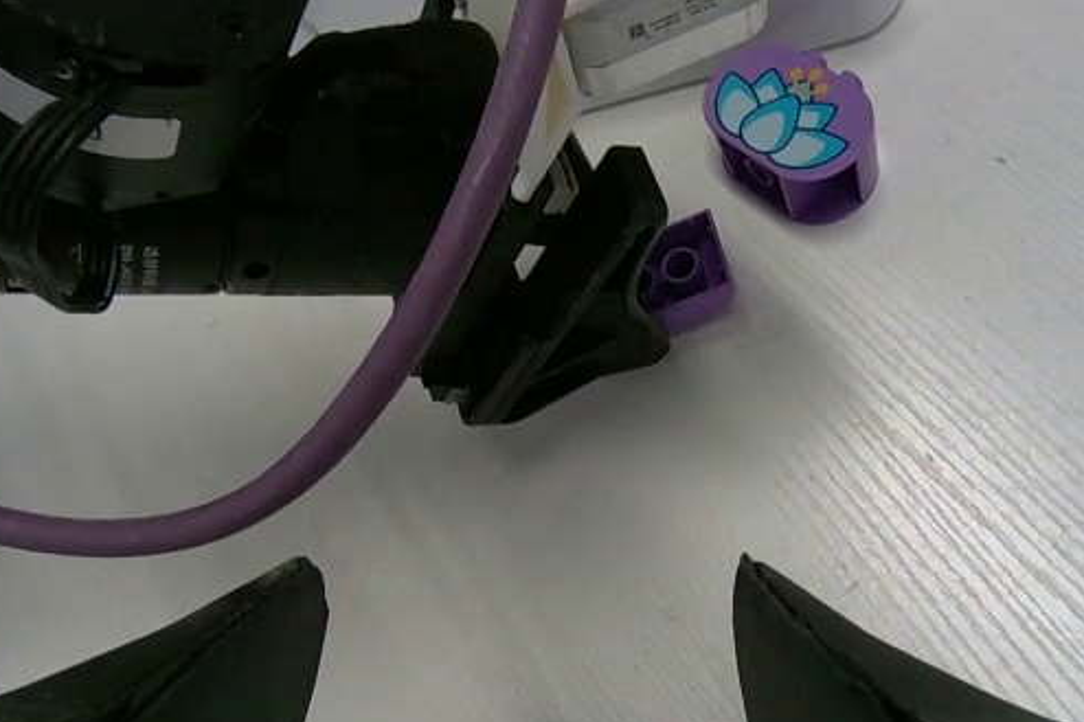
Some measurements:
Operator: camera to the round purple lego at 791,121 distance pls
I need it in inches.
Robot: 11.3 in
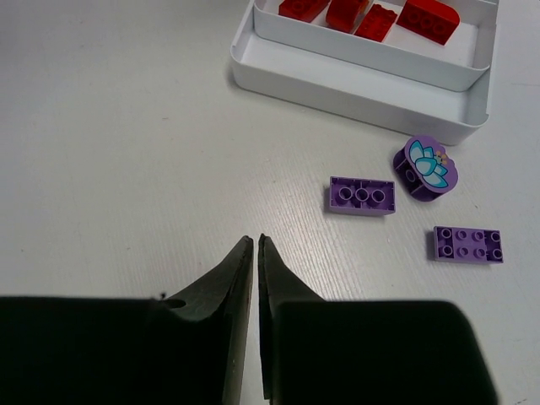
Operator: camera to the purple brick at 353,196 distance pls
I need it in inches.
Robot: 12.8 in
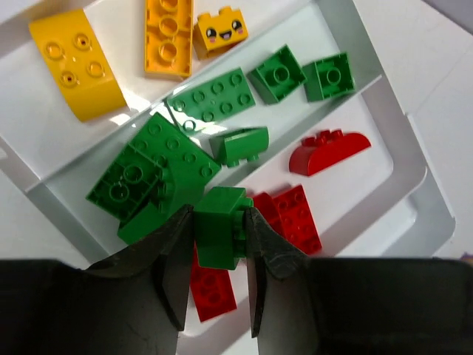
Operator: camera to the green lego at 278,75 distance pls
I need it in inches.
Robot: 8.9 in
